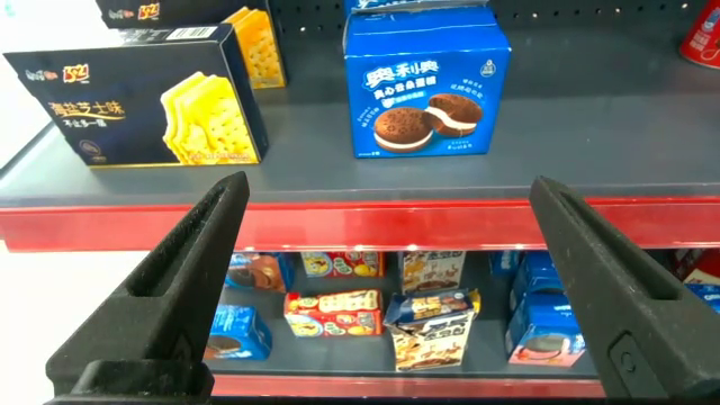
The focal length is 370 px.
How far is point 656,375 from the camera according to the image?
0.07m

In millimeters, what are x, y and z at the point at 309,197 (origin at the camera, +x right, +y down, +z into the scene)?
(-38, -7, 281)

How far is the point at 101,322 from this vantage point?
0.07m

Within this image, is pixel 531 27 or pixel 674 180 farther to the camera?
pixel 531 27

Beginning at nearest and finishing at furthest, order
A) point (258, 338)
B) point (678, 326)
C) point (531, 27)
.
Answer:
point (678, 326) < point (531, 27) < point (258, 338)

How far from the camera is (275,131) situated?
1.105ft

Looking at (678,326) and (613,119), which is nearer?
(678,326)

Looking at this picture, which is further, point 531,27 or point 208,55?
point 531,27

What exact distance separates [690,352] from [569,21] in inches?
19.60

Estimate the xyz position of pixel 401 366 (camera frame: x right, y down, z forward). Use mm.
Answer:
(63, 242, 556)

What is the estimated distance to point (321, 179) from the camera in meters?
0.29

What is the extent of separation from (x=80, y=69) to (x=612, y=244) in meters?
0.32

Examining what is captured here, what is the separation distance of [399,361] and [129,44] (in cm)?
50.0

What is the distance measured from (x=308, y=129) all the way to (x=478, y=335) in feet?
1.52

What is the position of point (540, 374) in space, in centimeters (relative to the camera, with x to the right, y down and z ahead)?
(27.8, 25.7, 56.0)

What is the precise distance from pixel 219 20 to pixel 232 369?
52.5 centimetres

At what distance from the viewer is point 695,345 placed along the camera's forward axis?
66 millimetres

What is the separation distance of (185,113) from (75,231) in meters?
0.13

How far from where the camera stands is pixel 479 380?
0.56 meters

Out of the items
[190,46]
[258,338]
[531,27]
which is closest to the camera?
[190,46]

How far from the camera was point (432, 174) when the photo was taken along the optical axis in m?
0.28

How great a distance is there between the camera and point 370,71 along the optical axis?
0.25 metres

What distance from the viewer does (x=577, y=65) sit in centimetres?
38.3
